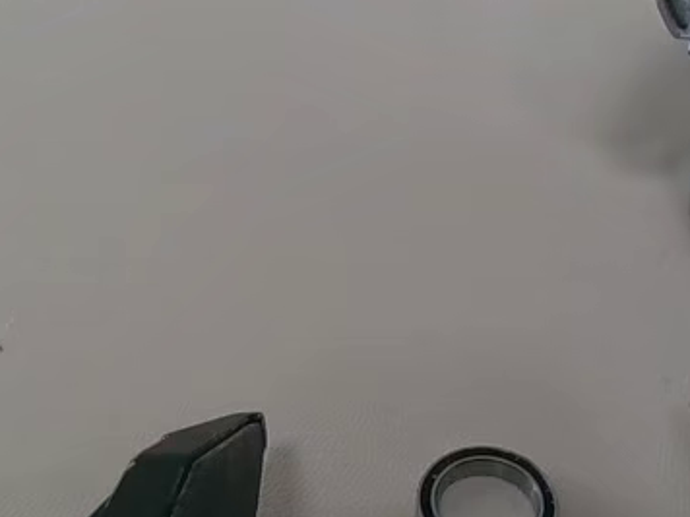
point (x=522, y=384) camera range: 12.2 centimetres
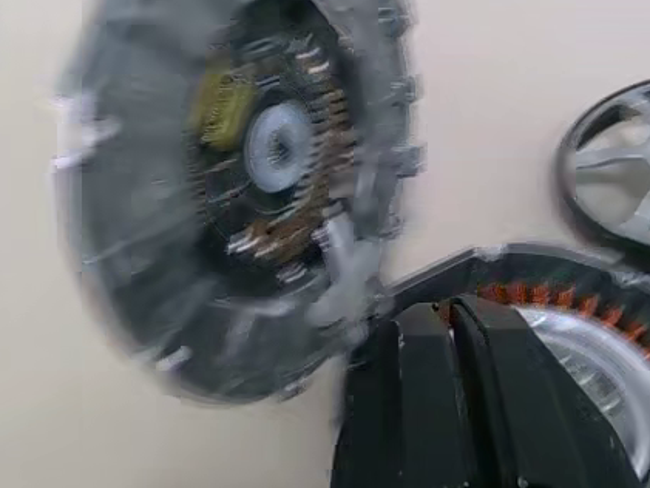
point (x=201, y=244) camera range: 9.5 centimetres
